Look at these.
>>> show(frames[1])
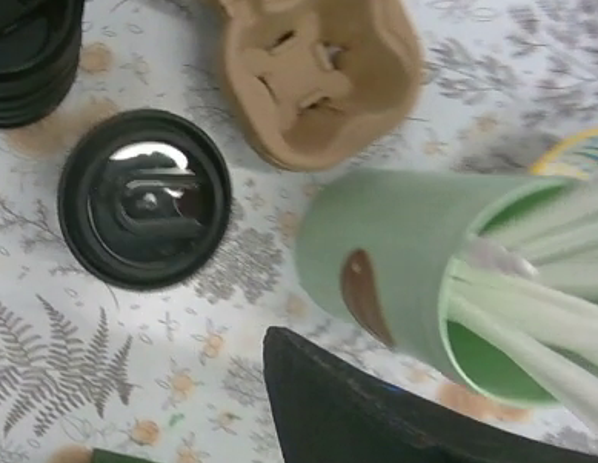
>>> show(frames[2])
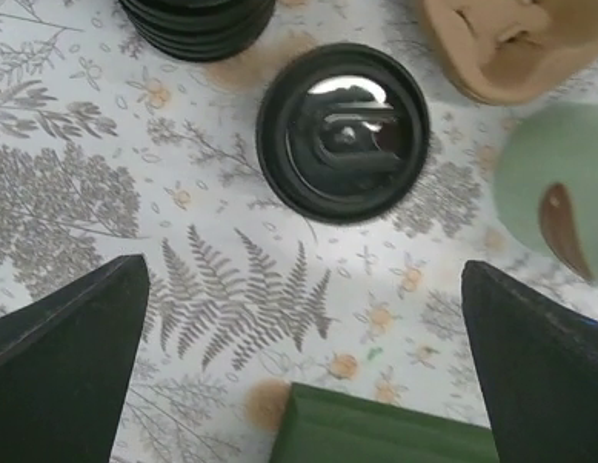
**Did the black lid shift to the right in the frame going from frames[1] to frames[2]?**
yes

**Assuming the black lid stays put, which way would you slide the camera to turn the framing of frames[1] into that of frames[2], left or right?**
left

